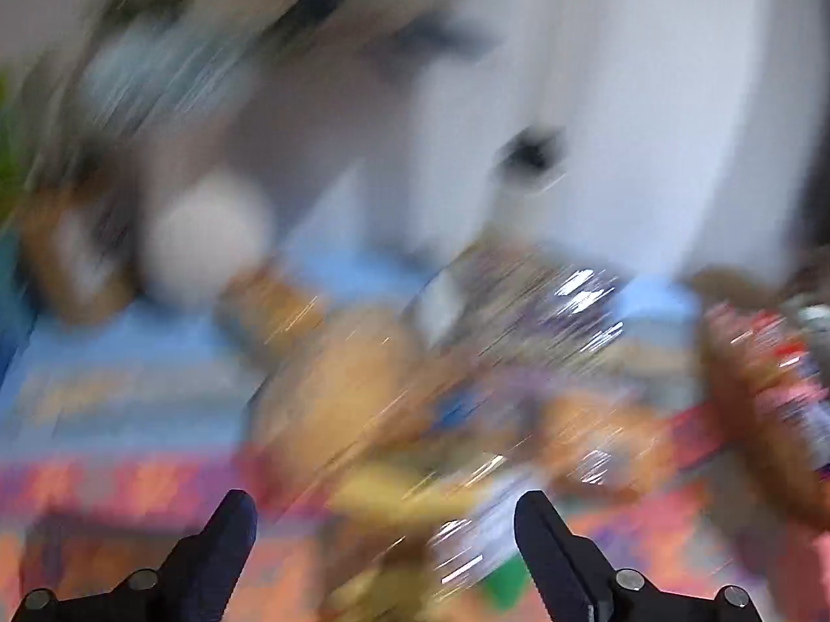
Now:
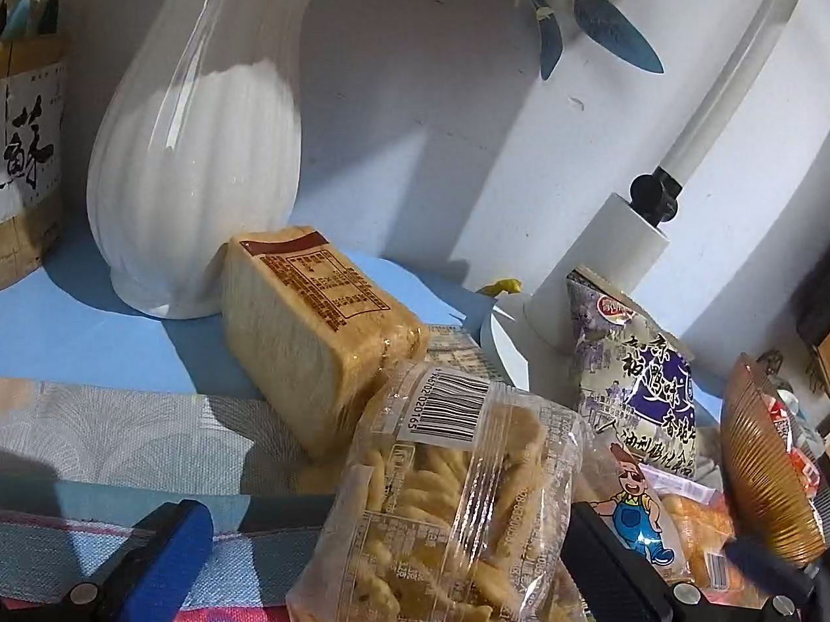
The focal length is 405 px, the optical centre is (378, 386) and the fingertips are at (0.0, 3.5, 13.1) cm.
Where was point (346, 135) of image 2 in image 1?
[297, 185]
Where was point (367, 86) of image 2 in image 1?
[297, 153]
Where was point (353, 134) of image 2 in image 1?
[302, 183]
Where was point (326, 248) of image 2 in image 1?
[272, 277]
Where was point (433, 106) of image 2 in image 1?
[351, 146]
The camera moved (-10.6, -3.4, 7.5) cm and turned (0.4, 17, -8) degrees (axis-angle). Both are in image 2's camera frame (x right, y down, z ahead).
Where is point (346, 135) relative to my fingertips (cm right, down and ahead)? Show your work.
Same point in image 1: (297, 185)
Lens distortion: noticeable, but triangulation still works here
Without the rotation = (297, 185) rotated by (-0.4, -17, 8) degrees = (194, 149)
Shift in x = 194 - 346 = -152 px
Pixels from centre = 194 - 378 = -184 px
Depth = (focal length · move right - pixels from centre · move ahead) / shift = (405 · (-10.6) - (-184) · 7.5) / (-152) = (-4293 - (-1380)) / (-152) = -2913 / (-152) = 19.2 cm
Right of the camera ≈ -1.8 cm
Down from the camera ≈ -13.9 cm
From the fingertips = (right, down, depth) - fingertips = (-1.8, -13.9, 19.2) - (0.0, 3.5, 13.1) = (-1.8, -17.4, 6.1) cm
Between the fingers? no
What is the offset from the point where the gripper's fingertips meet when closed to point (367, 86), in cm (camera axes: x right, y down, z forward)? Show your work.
Same point in image 1: (297, 153)
Lens distortion: noticeable, but triangulation still works here
Without the rotation = (297, 153) rotated by (-0.4, -17, 8) degrees = (199, 115)
Shift in x = 199 - 367 = -168 px
Pixels from centre = 199 - 378 = -179 px
Depth = (focal length · move right - pixels from centre · move ahead) / shift = (405 · (-10.6) - (-179) · 7.5) / (-168) = (-4293 - (-1342.5)) / (-168) = -2950.5 / (-168) = 17.6 cm
Right of the camera ≈ -0.6 cm
Down from the camera ≈ -16.4 cm
From the fingertips = (right, down, depth) - fingertips = (-0.6, -16.4, 17.6) - (0.0, 3.5, 13.1) = (-0.6, -19.9, 4.5) cm
Between the fingers? no
